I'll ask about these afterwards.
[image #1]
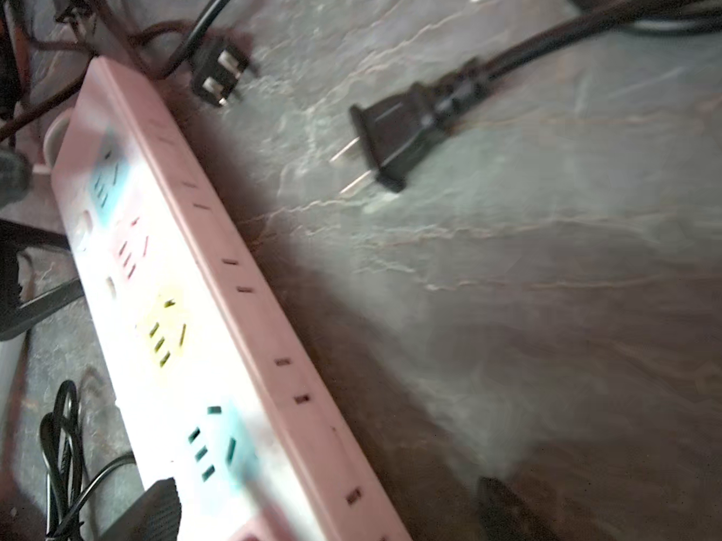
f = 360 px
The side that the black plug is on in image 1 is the left.
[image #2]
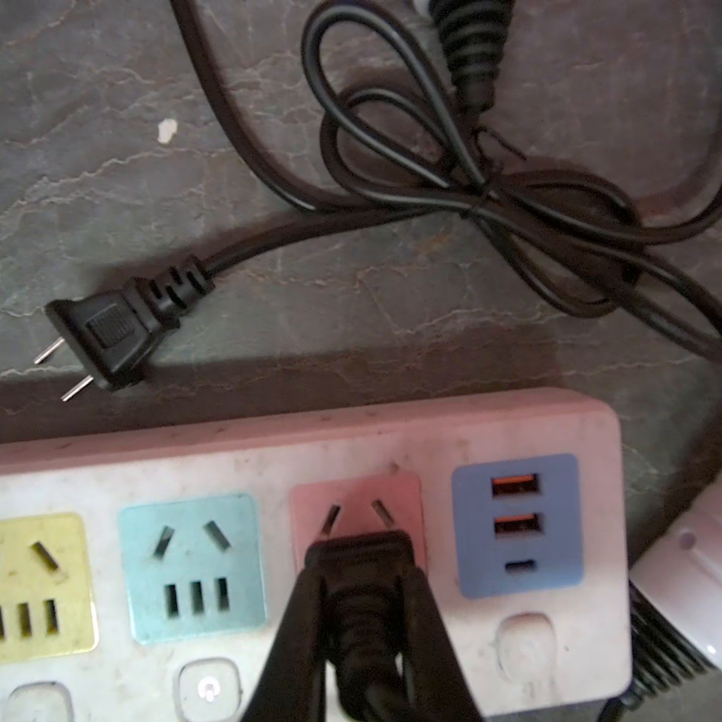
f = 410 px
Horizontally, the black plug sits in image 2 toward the left.
